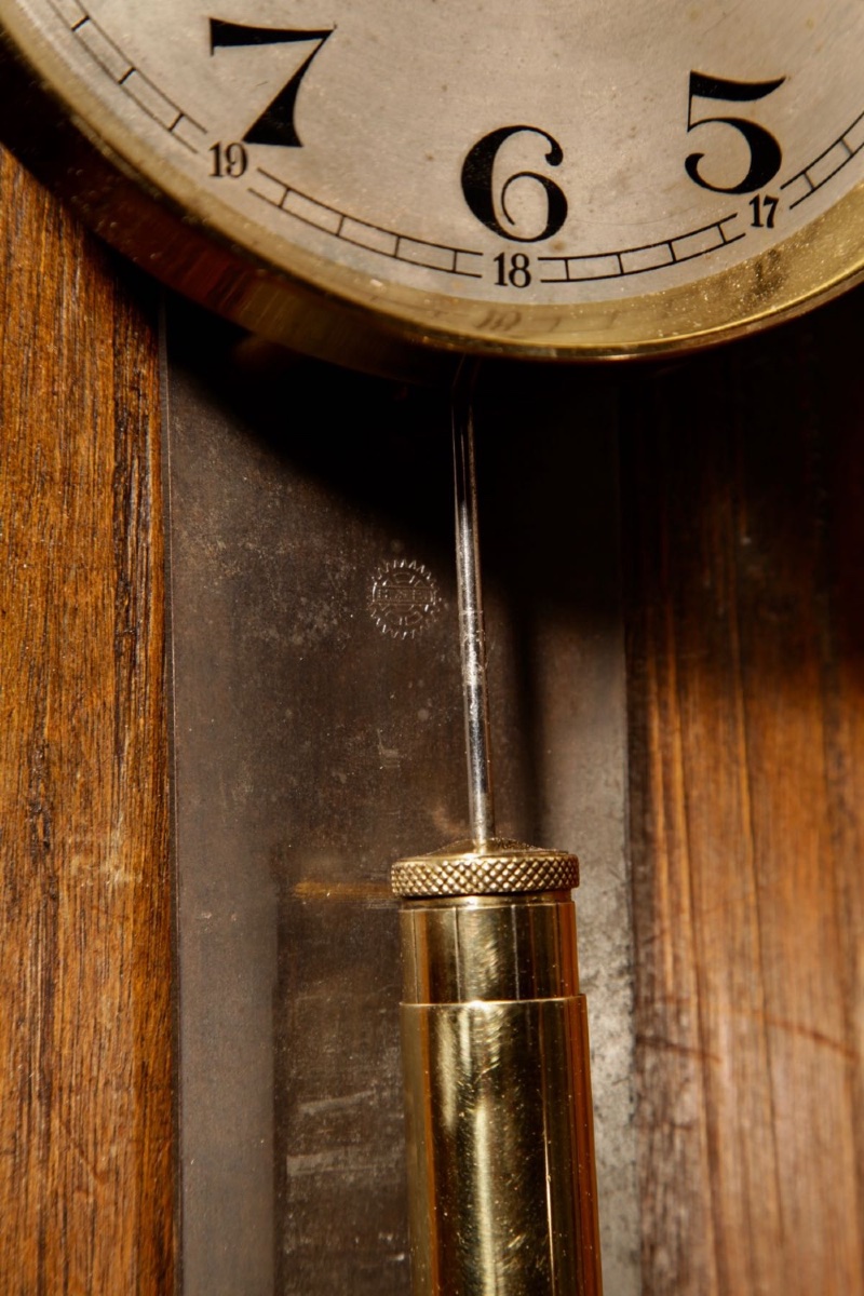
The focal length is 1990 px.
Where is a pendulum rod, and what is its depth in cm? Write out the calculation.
Location: (470, 615)
Edges: (462, 365), (482, 848)
Size in pixels = √((482 − 462)² + (848 − 365)²) = 483 px
Real size ≈ 9.5 cm
Distance from the camera = focal length × real size / size in pixels = 1990 × 9.5 / 483 = 39.1 cm
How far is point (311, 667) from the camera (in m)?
0.402
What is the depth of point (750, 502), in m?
0.454
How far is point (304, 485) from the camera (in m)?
0.407
